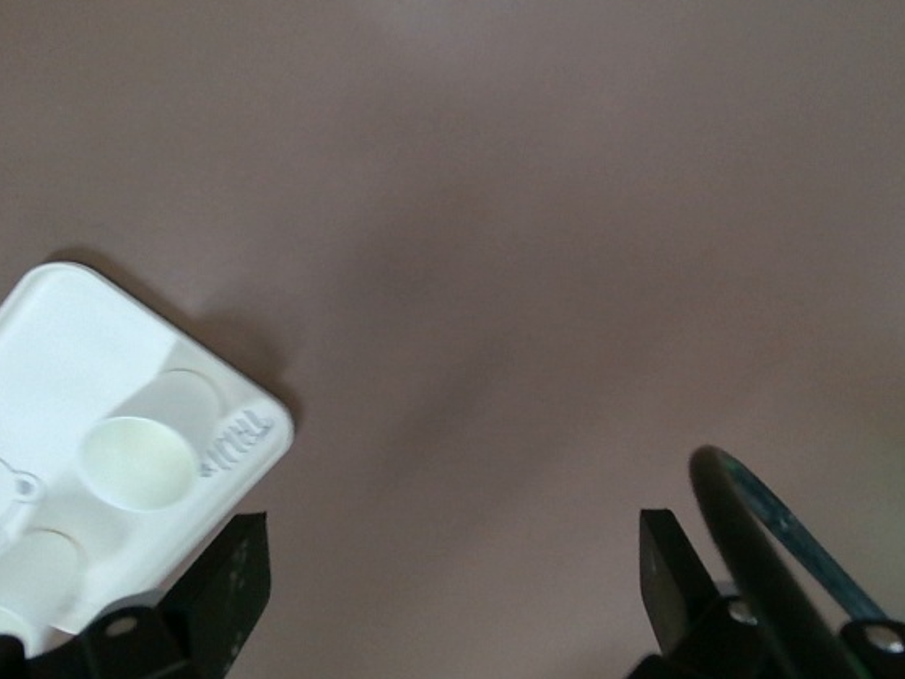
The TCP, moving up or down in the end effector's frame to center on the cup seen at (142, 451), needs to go 7.9 centimeters down.
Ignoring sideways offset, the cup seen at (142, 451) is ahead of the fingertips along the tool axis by 25.4 centimeters.
